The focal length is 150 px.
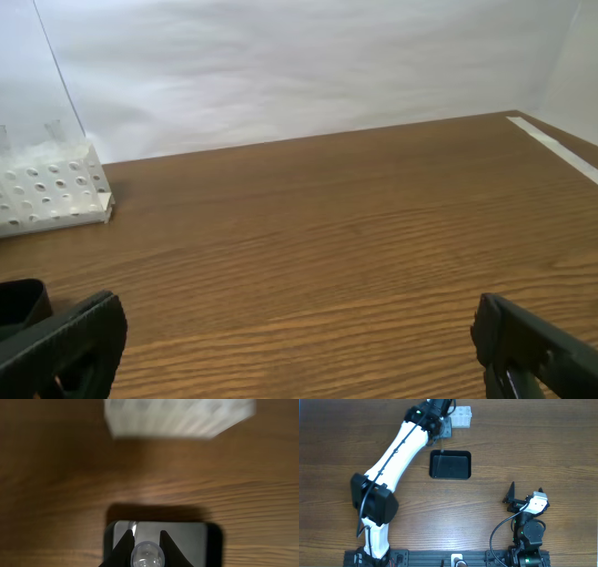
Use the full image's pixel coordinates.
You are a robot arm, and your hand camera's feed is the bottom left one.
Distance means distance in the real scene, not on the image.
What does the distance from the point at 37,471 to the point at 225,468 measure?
337mm

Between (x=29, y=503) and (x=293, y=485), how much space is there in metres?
0.50

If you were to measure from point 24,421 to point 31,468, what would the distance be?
0.08 metres

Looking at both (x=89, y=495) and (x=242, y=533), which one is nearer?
(x=89, y=495)

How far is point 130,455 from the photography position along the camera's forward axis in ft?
0.89

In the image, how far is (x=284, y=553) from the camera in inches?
11.54

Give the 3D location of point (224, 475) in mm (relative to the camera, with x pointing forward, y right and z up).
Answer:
(289, 150, 15)

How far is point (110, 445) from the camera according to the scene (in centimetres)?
26.8

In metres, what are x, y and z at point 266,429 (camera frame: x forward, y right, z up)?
(0.305, 0.245, 0.111)

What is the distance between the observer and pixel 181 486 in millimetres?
278

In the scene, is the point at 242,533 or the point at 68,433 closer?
the point at 68,433

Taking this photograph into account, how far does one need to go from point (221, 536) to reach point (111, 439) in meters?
0.24

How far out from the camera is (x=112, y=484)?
0.869ft

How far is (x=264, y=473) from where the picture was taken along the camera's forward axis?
29.8cm

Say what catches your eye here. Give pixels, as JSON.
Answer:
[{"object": "clear test tube", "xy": [147, 555]}]

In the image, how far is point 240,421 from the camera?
29.8 cm

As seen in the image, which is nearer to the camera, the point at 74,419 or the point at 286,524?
the point at 74,419

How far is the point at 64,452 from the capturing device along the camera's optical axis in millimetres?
258
